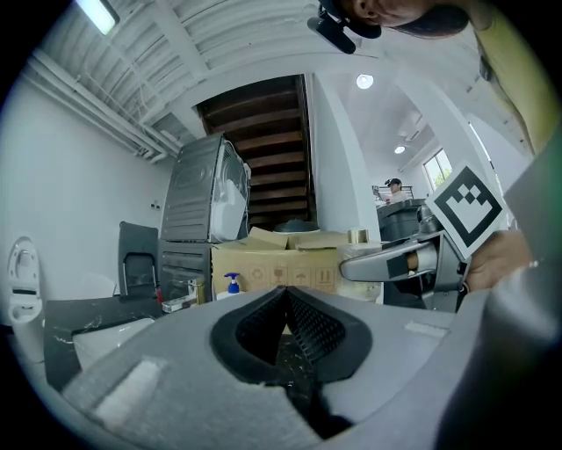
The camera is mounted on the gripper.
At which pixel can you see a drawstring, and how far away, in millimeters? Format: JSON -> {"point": null, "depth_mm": null}
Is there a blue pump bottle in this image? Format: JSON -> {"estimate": true}
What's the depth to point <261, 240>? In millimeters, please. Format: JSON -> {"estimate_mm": 833}
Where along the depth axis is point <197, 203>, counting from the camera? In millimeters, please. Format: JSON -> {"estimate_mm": 757}
